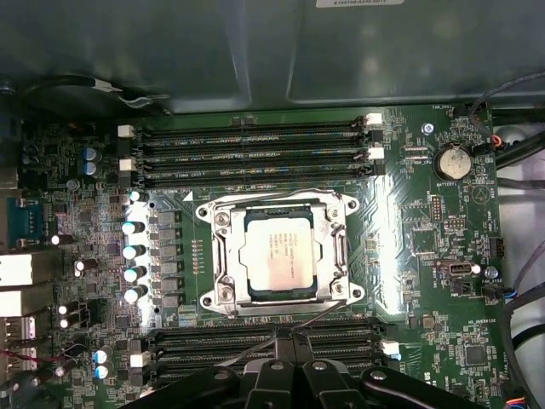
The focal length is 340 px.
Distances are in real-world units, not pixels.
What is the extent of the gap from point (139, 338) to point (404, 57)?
0.204 metres

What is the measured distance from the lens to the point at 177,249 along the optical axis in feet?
0.685

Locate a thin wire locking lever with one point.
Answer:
(319,314)

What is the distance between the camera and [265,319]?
8.29 inches

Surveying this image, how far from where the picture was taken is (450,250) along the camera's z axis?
0.215 metres

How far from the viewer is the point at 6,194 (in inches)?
7.83

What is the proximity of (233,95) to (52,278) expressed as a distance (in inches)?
6.06

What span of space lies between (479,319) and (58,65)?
0.274m

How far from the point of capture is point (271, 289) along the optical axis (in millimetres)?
204

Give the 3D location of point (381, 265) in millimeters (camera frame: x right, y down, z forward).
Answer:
(69, 36, 214)

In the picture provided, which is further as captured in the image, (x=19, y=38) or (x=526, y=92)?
(x=526, y=92)

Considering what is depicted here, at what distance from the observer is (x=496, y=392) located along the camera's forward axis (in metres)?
0.212

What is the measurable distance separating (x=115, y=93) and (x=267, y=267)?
0.130 meters

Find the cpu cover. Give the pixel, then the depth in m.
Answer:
(336, 250), 0.208 m

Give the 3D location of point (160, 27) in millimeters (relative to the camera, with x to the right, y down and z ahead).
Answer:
(-42, -68, 125)

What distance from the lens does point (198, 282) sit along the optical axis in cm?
21.1

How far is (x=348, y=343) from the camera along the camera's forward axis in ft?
0.681

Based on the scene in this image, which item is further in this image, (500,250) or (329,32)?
(500,250)

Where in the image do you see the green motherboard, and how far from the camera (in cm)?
(417, 256), 21.4 cm

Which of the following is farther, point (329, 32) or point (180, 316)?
point (180, 316)
